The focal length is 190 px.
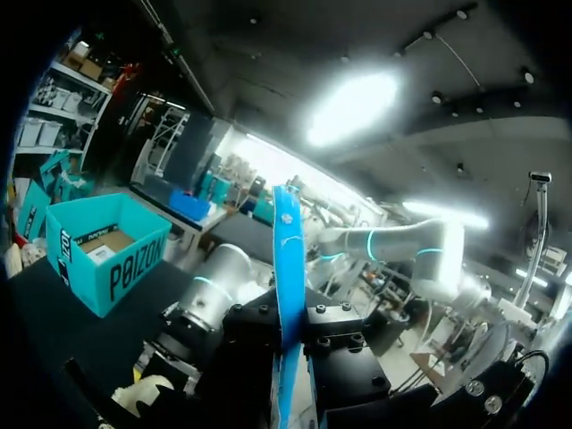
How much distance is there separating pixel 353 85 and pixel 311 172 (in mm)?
3592

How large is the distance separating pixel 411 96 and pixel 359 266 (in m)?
2.375

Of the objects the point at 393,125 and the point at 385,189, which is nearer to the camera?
the point at 393,125

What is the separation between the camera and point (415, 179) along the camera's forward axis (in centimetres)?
368.7

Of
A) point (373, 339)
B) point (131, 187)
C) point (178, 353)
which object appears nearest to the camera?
point (178, 353)

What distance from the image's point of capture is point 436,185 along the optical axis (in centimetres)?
324.3

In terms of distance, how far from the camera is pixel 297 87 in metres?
2.946

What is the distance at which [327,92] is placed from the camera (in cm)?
268.2

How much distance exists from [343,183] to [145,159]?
545.2 centimetres

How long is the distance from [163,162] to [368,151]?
4.364 metres

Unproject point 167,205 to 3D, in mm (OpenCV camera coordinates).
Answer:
(-945, -117, 1214)

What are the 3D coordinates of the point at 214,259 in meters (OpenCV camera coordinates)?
(-0.165, 0.083, 0.372)

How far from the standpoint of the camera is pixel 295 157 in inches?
218.05

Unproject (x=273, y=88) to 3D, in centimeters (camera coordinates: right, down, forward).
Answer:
(-37.6, -280.9, 328.7)

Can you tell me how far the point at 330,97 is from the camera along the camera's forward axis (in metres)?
2.803

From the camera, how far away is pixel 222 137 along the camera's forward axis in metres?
5.486

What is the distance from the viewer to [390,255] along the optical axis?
444 millimetres

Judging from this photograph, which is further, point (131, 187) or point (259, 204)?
point (259, 204)

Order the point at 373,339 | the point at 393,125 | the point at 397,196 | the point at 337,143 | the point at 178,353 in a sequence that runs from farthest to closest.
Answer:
the point at 397,196 → the point at 337,143 → the point at 393,125 → the point at 373,339 → the point at 178,353

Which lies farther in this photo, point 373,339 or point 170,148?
point 170,148

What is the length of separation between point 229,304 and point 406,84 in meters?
2.850

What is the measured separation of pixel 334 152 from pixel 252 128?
8.757ft

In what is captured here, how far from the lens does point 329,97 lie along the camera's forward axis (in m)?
2.811
